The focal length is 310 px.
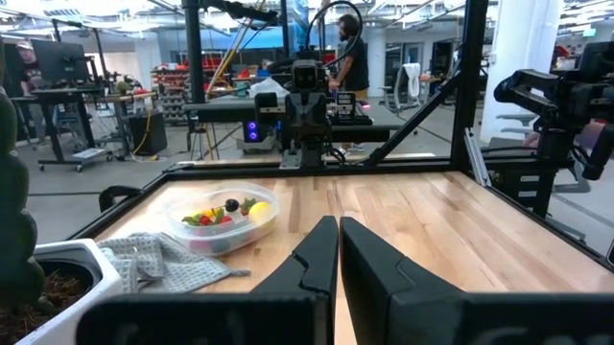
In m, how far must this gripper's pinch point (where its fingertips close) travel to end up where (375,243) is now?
0.029

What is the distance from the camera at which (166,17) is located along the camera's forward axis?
429.6 cm

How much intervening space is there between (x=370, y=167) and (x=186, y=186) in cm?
45.4

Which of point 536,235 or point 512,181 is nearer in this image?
point 536,235

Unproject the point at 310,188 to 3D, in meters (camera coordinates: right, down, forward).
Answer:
(0.001, 0.025, 0.700)

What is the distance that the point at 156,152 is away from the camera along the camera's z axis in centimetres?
388.6

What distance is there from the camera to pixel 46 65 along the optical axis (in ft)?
11.104

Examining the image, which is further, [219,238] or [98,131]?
[98,131]

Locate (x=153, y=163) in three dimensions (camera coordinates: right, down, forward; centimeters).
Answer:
(-173.6, -15.6, 344.2)

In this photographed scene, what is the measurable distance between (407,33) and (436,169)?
415.6 centimetres

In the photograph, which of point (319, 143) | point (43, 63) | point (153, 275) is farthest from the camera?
point (43, 63)

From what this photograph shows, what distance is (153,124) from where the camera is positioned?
3.843 meters

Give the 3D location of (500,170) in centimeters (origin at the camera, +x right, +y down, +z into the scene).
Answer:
(48.6, -1.9, 78.9)

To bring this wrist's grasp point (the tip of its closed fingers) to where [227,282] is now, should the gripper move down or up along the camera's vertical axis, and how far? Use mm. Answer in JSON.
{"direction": "down", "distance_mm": 117}

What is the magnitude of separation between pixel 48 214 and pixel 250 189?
2.588 m

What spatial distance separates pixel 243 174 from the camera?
0.802 m

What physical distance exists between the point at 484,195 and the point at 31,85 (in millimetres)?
4710

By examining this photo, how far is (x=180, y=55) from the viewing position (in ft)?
14.741

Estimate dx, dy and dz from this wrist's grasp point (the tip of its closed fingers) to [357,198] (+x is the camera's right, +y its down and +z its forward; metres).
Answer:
(0.087, 0.025, 0.528)

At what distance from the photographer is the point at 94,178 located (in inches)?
119.64

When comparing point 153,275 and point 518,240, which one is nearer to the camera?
point 153,275

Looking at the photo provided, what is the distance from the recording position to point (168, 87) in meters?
4.323

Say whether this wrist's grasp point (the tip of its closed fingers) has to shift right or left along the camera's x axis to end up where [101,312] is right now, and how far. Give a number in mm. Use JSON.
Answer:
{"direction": "left", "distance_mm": 34}

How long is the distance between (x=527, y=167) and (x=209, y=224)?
0.779 metres

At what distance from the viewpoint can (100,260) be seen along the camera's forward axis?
23.2 cm

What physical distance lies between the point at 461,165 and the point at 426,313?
83.2cm

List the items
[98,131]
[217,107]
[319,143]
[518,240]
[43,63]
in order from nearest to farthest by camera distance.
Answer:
1. [518,240]
2. [319,143]
3. [217,107]
4. [43,63]
5. [98,131]
